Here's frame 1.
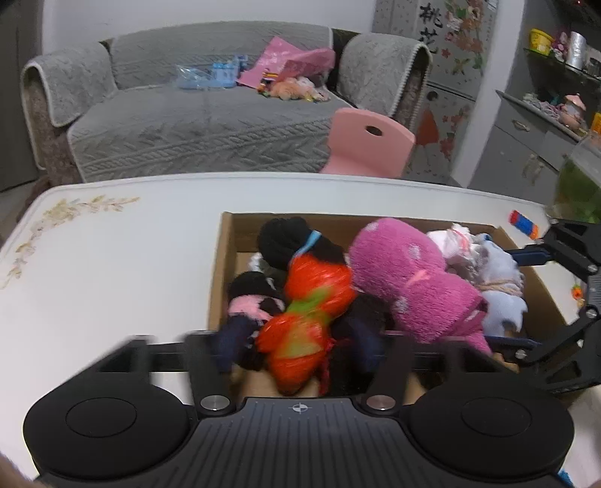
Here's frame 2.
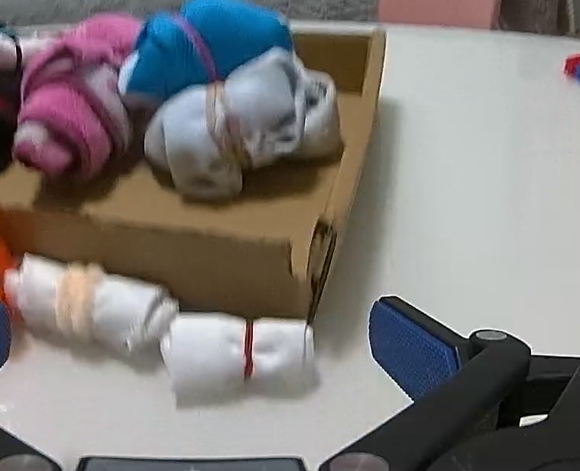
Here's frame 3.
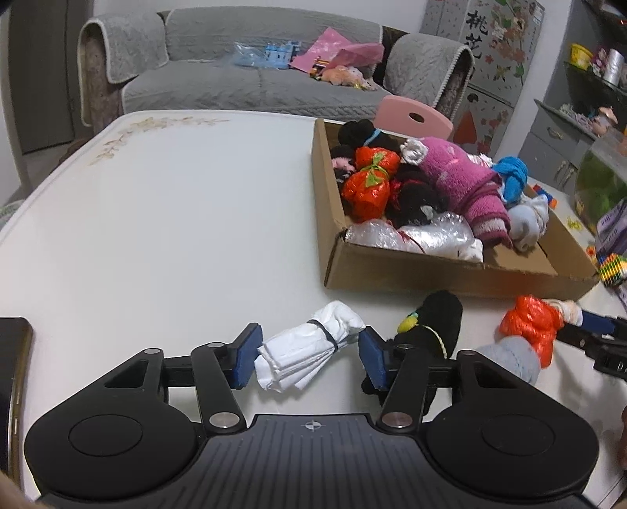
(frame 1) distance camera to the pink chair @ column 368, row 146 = 77.7 centimetres
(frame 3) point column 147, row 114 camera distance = 39.8 centimetres
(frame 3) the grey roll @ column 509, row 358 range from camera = 13.9 centimetres
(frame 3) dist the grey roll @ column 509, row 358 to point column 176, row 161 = 35.7 centimetres
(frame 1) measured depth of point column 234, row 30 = 101.0 centimetres
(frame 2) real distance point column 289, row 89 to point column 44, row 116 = 12.0 centimetres
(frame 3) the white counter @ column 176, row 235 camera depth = 21.4 centimetres
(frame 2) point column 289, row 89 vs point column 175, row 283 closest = point column 175, row 283
